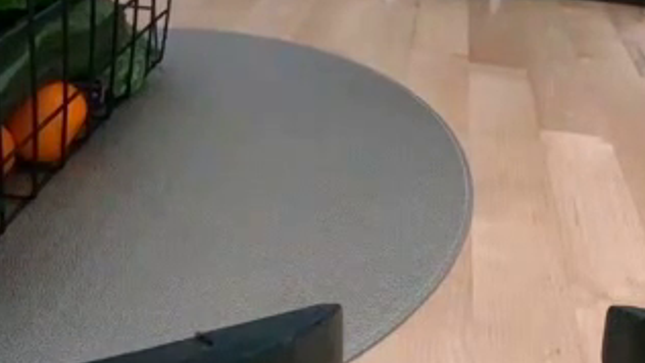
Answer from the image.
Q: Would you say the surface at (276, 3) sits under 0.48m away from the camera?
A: no
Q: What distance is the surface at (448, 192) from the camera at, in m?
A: Depth: 0.39m.
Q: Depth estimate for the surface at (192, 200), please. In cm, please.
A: Roughly 38cm.
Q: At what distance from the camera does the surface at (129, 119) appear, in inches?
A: It's roughly 18in from the lens.
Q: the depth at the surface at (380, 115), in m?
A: 0.47m from the camera.
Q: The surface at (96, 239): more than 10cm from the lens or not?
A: yes
